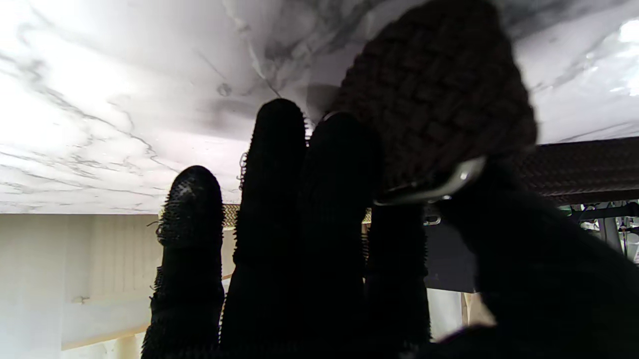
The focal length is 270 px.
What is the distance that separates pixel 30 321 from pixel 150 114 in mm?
450

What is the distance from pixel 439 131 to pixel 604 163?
17.9 centimetres

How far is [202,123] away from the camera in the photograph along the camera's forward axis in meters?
0.115

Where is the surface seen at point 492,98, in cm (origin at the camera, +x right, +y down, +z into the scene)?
(3.7, -1.7, 5.9)

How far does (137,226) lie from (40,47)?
1.567 feet

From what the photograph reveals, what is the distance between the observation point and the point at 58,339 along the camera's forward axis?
35.2cm

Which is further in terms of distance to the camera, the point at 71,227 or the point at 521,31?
the point at 71,227

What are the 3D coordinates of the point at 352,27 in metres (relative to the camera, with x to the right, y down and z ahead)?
(0.008, -0.037, 0.067)

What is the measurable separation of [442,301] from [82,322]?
1268mm

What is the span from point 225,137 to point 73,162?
98 mm

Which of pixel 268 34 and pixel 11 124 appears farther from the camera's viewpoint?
pixel 11 124

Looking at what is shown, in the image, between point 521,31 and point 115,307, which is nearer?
point 521,31

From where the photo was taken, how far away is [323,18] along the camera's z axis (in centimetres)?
6.4

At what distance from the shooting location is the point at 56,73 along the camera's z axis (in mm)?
75

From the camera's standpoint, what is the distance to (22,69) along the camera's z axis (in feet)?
0.236

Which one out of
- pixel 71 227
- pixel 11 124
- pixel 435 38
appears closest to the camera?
pixel 435 38

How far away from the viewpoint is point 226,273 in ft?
1.776

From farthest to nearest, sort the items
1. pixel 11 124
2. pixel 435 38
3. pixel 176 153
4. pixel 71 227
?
pixel 71 227
pixel 176 153
pixel 11 124
pixel 435 38

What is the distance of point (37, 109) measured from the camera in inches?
3.63

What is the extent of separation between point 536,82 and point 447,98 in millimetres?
64

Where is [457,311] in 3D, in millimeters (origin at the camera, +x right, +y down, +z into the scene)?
(642, 617, 1280)

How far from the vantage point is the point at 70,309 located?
0.370 m

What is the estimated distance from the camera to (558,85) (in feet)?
0.339
